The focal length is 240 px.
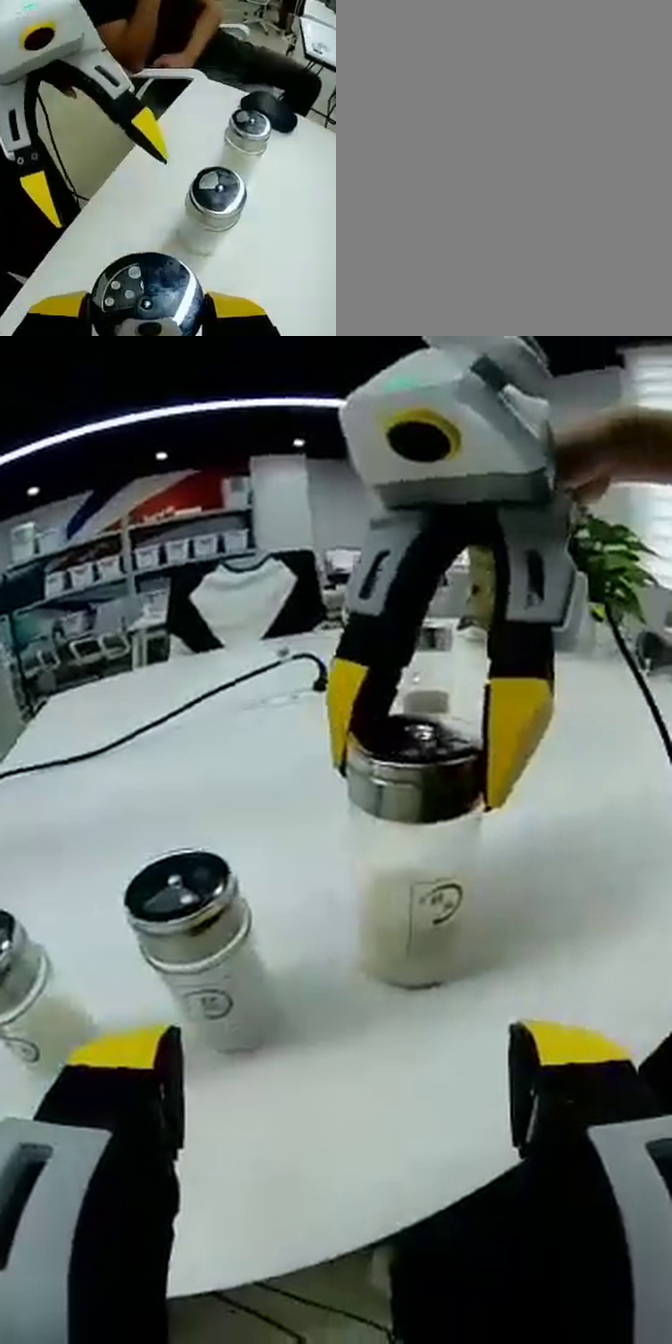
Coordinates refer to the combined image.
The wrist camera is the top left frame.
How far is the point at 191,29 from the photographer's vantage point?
743 millimetres

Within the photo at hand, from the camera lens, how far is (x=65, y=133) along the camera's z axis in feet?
4.436

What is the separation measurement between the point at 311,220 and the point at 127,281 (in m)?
0.253

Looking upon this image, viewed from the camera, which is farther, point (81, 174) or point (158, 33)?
point (81, 174)

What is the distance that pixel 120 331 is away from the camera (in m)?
0.089

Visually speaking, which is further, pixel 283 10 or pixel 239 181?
pixel 283 10

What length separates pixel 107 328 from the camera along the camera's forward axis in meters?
0.090

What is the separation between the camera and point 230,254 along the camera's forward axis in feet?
0.761

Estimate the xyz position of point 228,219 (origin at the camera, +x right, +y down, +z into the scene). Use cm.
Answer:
(4.5, 3.7, 16.9)

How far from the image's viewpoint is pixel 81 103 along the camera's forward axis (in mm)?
1547

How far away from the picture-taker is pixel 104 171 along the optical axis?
1.193 m

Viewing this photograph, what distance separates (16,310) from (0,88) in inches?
8.35

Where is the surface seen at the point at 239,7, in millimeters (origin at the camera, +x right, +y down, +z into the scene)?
(1343, -2908, 3509)

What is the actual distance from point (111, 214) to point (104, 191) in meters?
0.032

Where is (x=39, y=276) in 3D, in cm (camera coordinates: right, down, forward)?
(-13.1, 11.1, 20.2)

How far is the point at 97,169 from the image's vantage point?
47.22 inches

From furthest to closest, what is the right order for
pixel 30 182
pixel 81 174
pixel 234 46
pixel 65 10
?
pixel 81 174
pixel 234 46
pixel 30 182
pixel 65 10

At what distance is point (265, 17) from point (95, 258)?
12.787ft

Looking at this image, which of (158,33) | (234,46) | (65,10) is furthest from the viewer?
(234,46)

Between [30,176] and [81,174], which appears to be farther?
[81,174]

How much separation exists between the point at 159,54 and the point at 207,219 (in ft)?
2.290

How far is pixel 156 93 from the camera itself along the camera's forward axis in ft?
2.888

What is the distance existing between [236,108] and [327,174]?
18.2cm
